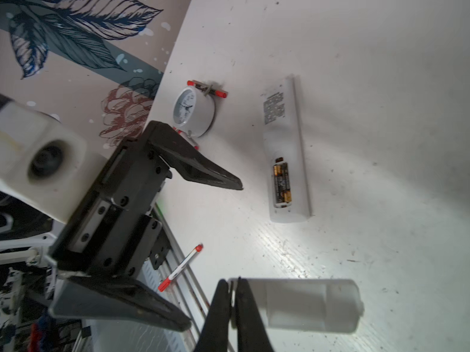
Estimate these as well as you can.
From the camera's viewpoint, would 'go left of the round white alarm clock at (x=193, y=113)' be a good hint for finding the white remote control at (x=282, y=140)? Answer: no
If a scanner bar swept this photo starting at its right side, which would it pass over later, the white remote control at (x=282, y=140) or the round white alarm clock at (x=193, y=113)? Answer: the round white alarm clock
